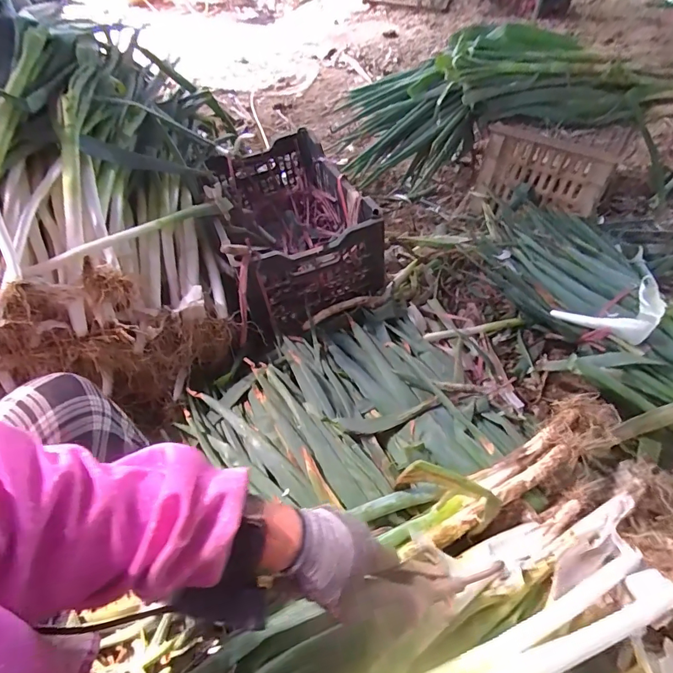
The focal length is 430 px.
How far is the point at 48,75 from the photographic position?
33.59 inches

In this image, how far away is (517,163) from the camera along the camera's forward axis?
1.17m

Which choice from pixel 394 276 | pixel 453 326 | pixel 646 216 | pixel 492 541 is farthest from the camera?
pixel 646 216

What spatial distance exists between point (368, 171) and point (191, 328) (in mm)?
817

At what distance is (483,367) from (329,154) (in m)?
0.98

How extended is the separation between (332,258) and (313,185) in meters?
0.35

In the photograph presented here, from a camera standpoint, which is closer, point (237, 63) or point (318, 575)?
point (318, 575)

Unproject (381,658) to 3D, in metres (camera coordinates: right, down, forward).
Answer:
(0.048, 0.341, 0.459)

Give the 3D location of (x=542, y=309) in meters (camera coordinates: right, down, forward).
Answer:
(0.478, -0.063, 1.006)

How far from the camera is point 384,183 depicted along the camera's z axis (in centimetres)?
147.6

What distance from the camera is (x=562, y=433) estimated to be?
67.5 centimetres

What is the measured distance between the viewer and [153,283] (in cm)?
88.3

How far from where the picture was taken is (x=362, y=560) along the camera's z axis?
1.293 ft

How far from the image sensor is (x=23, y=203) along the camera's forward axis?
0.80 meters

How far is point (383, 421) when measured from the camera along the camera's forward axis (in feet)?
2.60

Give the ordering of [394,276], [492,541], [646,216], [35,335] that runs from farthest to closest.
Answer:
[646,216]
[394,276]
[35,335]
[492,541]

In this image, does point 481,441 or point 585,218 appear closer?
point 481,441

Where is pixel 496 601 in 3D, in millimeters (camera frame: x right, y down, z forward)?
(190, 315, 514)

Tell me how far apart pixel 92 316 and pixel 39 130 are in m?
0.36

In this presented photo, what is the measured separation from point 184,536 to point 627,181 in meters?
1.69

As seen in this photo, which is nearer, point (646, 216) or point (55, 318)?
point (55, 318)

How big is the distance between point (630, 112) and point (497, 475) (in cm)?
101.7

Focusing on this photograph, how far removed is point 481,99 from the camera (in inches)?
44.32
